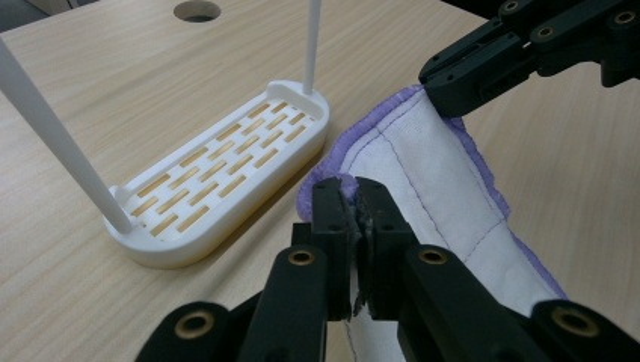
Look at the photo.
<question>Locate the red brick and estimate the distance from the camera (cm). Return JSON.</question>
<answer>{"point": null, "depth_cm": null}</answer>
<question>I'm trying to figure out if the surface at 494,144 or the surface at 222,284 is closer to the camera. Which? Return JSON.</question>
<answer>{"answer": "surface at 222,284"}</answer>
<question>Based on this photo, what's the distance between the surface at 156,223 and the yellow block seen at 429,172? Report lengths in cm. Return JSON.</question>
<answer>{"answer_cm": null}</answer>
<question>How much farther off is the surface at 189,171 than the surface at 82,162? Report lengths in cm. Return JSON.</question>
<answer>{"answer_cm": 8.8}</answer>
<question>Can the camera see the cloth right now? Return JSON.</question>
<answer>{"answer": true}</answer>
